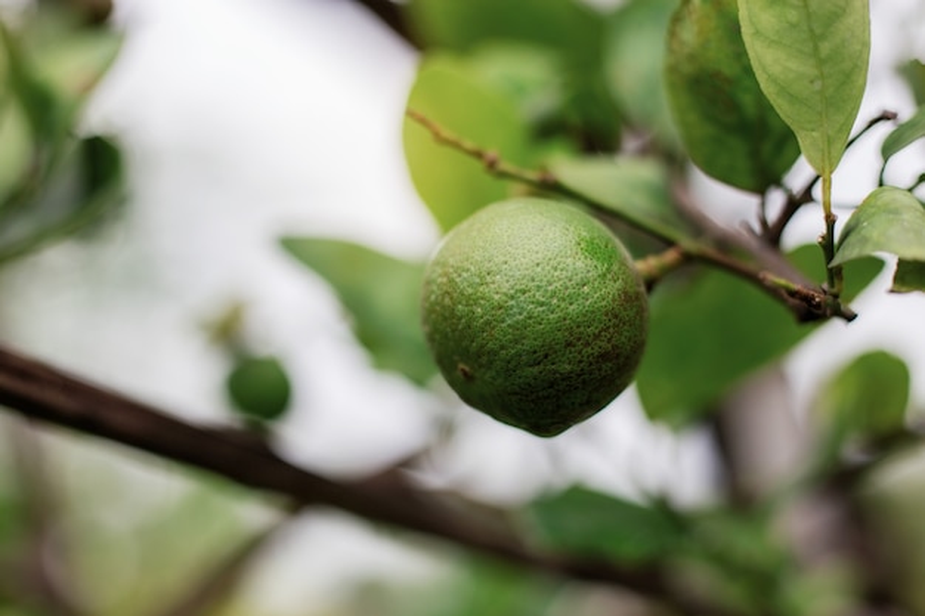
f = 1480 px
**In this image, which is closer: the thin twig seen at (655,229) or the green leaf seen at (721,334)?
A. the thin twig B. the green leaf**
A.

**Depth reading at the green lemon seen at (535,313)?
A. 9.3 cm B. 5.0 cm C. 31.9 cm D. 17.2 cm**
C.

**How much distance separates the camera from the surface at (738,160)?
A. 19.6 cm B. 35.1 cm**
B.

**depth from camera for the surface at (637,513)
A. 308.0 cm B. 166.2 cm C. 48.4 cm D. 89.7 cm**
C.

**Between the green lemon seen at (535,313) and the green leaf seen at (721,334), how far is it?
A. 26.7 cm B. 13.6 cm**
B.

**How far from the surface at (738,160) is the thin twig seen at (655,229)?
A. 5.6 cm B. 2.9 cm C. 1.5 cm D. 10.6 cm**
B.

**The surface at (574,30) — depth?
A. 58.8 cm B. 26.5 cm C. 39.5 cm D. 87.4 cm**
A.

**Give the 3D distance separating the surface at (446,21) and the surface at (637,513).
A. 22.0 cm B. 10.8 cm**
A.

